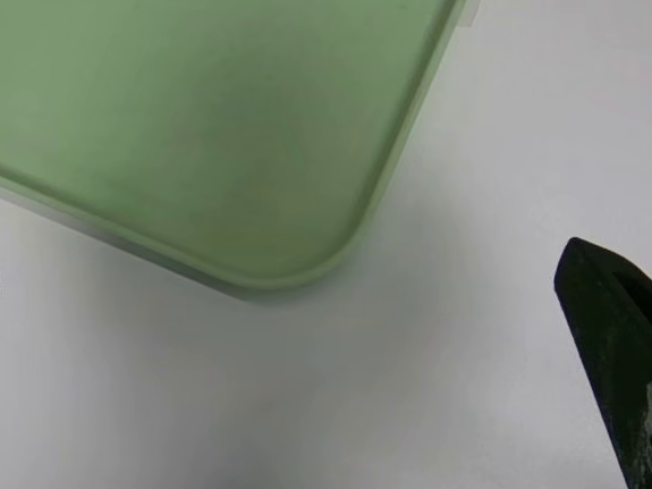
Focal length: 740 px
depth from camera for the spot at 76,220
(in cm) The depth is 24.9 centimeters.
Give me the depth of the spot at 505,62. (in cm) I'd estimate 25.7 centimeters.
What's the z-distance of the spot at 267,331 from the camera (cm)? About 24.0 centimeters.
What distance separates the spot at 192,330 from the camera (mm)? I'd say 241 millimeters.
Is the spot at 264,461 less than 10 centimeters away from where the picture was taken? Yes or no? no
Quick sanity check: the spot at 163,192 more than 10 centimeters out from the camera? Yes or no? yes
